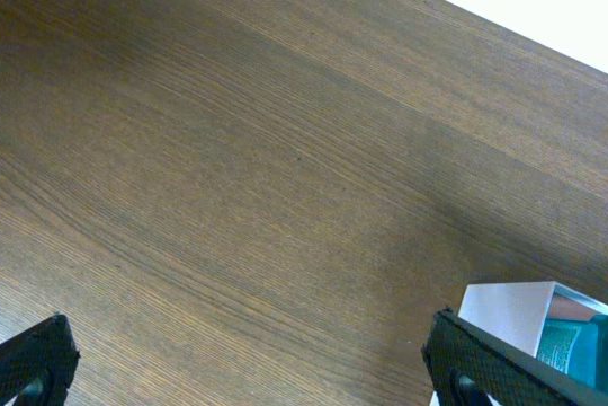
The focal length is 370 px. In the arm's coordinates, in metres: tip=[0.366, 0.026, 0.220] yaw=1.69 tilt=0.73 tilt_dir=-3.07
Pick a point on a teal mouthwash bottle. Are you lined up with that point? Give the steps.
Teal mouthwash bottle: pixel (577, 342)
Going straight down, the gripper lands at: (238, 314)
Gap right in the image ≈ 0.206 m
Gap up in the image ≈ -0.012 m
Image right, in the arm's axes = (cos(yaw), sin(yaw)) = (cos(1.69), sin(1.69)) = (-0.119, 0.993)
Image up, in the arm's axes = (-sin(yaw), cos(yaw)) = (-0.993, -0.119)
Move = gap right · image right + gap up · image up = 0.206 · (-0.119, 0.993) + (-0.012) · (-0.993, -0.119) = (-0.013, 0.206) m
Goal = tip + move = (0.366, 0.026) + (-0.013, 0.206) = (0.353, 0.232) m
Distance to move = √((-0.013)² + 0.206²) = 0.206 m
Lined up (within 0.02 m)? 0.206 ≥ 0.02, so no
